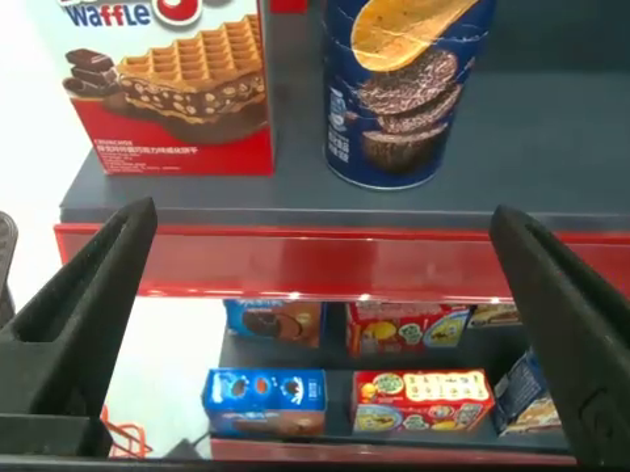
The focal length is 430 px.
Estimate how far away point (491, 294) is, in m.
0.225
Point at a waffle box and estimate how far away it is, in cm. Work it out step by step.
Position in the image: (159, 58)
Endpoints: (62, 87), (264, 87)
Span in the image = 264 - 62 = 202 px
True span: about 9.5 cm
Depth = focal length * true span / span in the image = 430 * 9.5 / 202 = 20.2 cm
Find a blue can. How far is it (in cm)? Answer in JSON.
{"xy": [403, 43], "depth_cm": 17.2}
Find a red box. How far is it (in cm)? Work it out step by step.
Position in the image: (407, 400)
Endpoints: (353, 402), (493, 400)
Span in the image = sqrt((493 - 353)^2 + (402 - 400)^2) = 140 px
True span: about 15.4 cm
Depth = focal length * true span / span in the image = 430 * 15.4 / 140 = 47.3 cm
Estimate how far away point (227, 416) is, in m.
0.478
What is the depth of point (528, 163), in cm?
23.4
